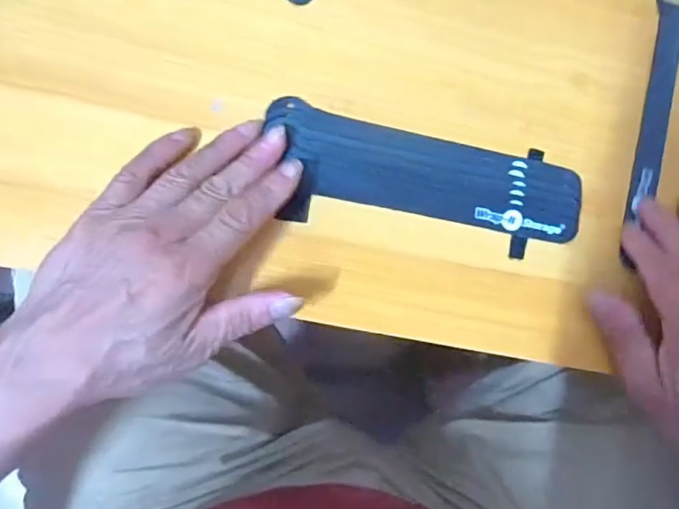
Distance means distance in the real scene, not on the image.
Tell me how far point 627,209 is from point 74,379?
329 mm

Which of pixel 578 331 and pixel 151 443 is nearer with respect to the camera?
pixel 578 331

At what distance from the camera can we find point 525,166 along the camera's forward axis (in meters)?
0.331

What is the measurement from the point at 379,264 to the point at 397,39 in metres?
0.147

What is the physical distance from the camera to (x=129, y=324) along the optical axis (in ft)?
0.914

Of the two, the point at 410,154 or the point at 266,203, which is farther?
the point at 410,154

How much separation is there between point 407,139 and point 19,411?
24.4 centimetres

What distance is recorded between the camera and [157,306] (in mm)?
278

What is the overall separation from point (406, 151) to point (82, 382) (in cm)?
21.1

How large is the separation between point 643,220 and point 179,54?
30.7 cm

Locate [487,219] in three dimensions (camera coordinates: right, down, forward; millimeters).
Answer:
(93, -22, 329)

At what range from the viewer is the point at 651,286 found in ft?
0.996

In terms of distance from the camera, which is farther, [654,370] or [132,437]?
[132,437]

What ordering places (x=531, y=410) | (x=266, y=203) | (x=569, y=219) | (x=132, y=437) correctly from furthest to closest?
1. (x=531, y=410)
2. (x=132, y=437)
3. (x=569, y=219)
4. (x=266, y=203)

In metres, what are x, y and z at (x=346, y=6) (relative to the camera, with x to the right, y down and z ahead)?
(0.005, -0.158, 0.334)

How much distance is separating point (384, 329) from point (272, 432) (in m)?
0.156

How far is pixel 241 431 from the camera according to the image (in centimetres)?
41.8

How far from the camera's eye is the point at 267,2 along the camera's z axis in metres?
0.328

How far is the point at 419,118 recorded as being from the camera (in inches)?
13.26

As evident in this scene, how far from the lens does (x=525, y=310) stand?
331 mm

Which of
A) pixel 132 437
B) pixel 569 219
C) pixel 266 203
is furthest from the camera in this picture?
pixel 132 437

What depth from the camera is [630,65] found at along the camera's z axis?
0.335 m

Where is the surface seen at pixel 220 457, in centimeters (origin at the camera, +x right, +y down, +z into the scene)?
(-8.0, 13.9, 40.3)
